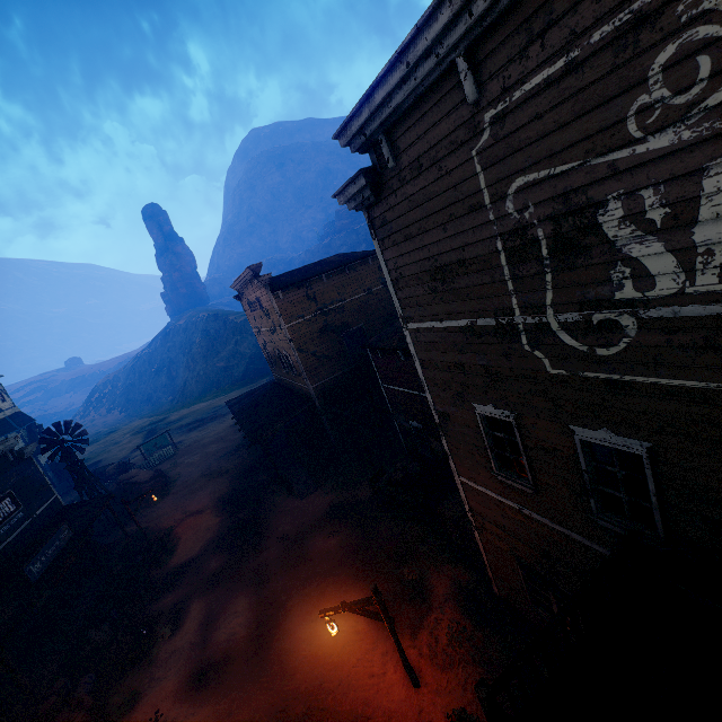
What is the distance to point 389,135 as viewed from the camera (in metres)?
5.95

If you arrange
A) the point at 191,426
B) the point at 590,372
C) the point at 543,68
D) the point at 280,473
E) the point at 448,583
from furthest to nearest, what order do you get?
the point at 191,426 → the point at 280,473 → the point at 448,583 → the point at 590,372 → the point at 543,68

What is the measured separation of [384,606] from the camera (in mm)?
8859

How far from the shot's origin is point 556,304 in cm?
468

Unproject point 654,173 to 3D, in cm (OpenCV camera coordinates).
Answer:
(269, -172, 331)

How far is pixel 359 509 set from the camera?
1744 cm

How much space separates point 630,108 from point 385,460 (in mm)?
19283

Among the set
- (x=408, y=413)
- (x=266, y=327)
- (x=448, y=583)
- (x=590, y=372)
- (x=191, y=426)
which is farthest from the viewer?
(x=191, y=426)

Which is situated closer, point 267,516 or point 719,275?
point 719,275

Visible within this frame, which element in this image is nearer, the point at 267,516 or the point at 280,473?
the point at 267,516

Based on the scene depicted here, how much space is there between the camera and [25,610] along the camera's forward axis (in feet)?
42.8

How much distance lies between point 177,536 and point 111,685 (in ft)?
27.9

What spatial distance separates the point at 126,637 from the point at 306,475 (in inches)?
403

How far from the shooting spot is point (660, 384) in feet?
13.3

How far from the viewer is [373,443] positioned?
2314 centimetres

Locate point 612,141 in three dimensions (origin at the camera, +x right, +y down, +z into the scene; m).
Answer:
(2.42, -2.11, 3.47)

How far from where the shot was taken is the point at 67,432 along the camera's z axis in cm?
2409

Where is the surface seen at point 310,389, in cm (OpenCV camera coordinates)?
(-307, 176, 2208)

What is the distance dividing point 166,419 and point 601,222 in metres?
61.7

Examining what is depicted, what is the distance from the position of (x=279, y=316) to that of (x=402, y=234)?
15260 millimetres

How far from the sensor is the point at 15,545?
16250 millimetres

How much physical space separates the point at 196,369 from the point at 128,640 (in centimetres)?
5583

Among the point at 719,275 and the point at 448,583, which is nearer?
the point at 719,275
